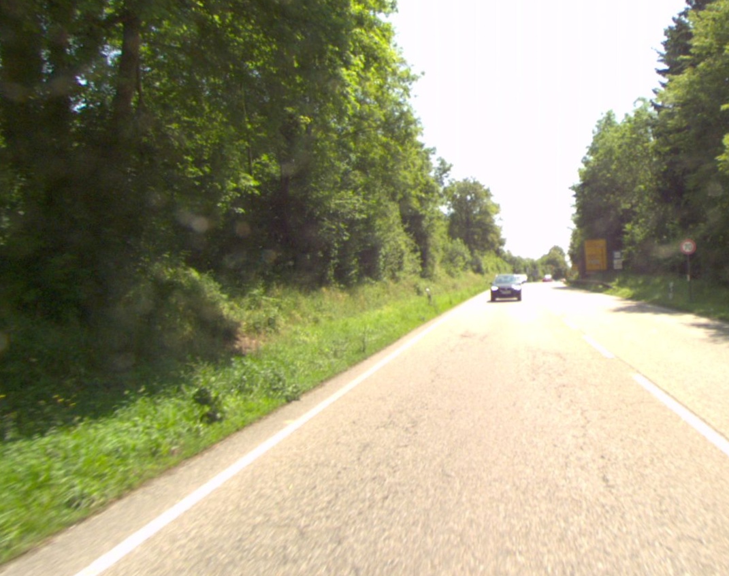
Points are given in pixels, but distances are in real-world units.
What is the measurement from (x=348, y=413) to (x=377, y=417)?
1.55 feet

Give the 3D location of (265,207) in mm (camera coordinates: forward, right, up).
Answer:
(24555, -3349, 3004)

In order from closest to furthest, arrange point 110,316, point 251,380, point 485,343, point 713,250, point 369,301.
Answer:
point 251,380 → point 110,316 → point 485,343 → point 369,301 → point 713,250

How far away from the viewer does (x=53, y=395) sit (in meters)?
9.34

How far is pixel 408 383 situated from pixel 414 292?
26677 millimetres

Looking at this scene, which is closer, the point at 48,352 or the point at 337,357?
the point at 48,352

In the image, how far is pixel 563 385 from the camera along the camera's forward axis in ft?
28.8

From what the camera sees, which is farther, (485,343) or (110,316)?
(485,343)

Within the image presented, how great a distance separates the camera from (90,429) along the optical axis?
7183 millimetres

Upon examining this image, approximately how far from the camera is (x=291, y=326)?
18.3 m

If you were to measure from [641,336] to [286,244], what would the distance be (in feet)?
44.2

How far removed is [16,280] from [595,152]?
61.8 meters

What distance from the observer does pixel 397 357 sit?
12.9 metres

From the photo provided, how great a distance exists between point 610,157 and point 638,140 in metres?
2.87

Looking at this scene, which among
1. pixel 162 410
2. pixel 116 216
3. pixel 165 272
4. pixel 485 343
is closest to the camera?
pixel 162 410

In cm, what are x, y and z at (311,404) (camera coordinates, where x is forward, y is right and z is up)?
(862, -59, -155)

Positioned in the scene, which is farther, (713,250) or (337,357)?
(713,250)

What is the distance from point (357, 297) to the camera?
25.9m

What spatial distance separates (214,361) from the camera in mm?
12959

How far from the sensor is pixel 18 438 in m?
7.91

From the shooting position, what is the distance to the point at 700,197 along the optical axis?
87.8ft

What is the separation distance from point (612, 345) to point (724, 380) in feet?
15.2

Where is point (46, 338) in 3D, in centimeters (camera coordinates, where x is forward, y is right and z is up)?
(1036, -442, -73)
